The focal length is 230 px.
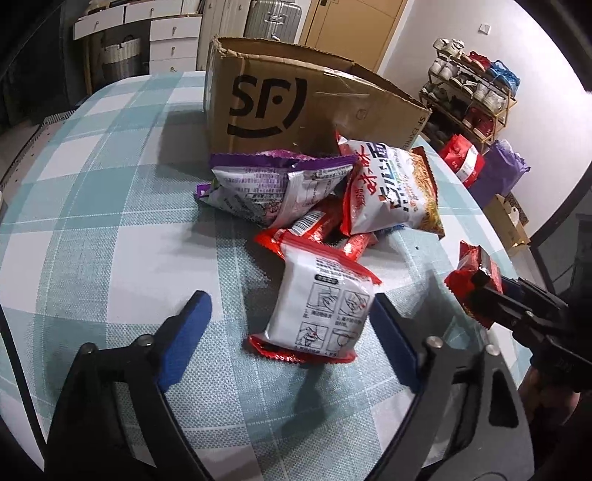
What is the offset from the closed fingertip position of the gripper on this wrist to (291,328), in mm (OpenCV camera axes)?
(1, 20, -6)

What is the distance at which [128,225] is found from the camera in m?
0.16

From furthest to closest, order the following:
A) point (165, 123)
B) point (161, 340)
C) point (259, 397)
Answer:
point (165, 123) > point (259, 397) > point (161, 340)

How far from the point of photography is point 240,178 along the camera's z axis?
13.1 centimetres

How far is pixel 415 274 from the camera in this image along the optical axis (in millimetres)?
212

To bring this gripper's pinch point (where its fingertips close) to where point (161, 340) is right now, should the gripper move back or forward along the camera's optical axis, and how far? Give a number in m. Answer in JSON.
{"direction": "back", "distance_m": 0.065}

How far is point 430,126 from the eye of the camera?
1620mm

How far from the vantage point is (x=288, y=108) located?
0.560 feet

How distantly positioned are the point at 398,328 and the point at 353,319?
0.05 m

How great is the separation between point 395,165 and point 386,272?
10.1 centimetres

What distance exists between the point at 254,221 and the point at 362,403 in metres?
0.17

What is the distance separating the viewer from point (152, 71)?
127.9 centimetres

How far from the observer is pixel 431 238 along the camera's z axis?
0.840 feet

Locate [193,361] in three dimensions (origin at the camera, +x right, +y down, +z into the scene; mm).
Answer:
(-63, 84, 121)

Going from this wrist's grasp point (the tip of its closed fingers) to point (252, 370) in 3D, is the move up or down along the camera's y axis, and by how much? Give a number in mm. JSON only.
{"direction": "down", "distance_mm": 55}

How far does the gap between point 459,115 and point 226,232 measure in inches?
82.84

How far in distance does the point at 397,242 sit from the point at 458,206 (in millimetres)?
225

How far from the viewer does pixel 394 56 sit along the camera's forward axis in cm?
226.2

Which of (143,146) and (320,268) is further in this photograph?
(143,146)

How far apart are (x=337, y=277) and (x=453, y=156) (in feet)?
4.10

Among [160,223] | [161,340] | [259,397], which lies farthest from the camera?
[160,223]

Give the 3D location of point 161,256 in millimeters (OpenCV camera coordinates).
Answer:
(-102, 19, 158)

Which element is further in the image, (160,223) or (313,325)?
(160,223)

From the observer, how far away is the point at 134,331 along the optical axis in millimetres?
119

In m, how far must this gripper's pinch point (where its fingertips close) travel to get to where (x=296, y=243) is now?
0.03

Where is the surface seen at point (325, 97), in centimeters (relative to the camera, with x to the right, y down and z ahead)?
(3.0, -11.6, 16.9)
